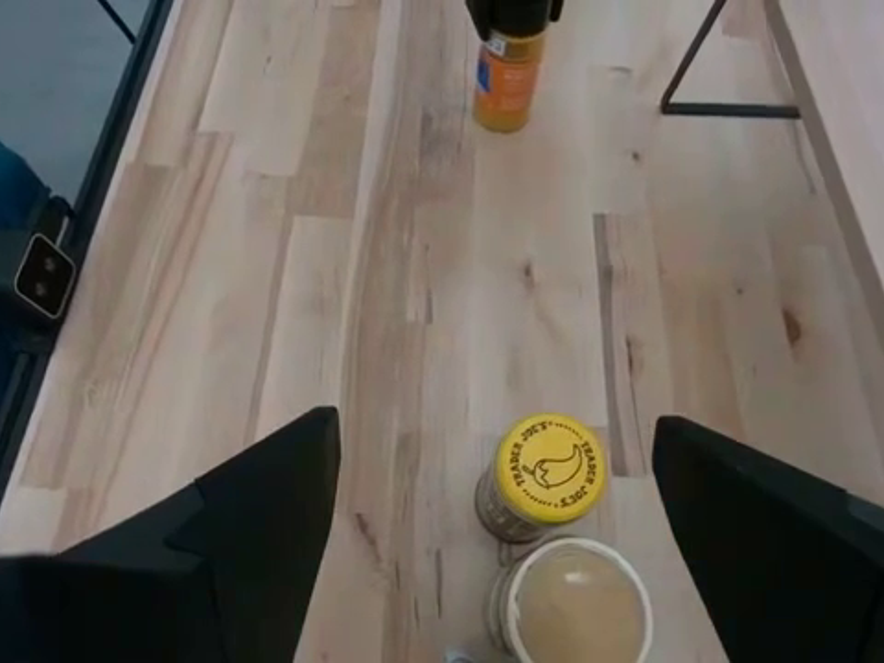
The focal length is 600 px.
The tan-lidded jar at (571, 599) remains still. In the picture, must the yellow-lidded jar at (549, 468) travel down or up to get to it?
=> down
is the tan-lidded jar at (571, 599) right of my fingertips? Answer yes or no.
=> Yes
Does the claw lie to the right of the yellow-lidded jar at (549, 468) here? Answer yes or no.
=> No
